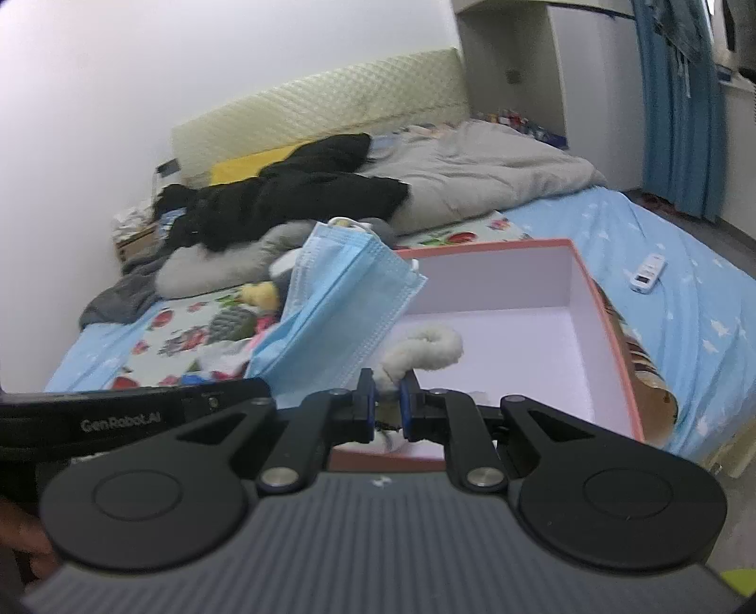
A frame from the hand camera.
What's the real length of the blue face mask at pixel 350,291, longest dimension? It comes to about 4in.
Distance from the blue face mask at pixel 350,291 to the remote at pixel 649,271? Around 23in.
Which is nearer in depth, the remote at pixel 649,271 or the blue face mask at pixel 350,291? Should be the blue face mask.
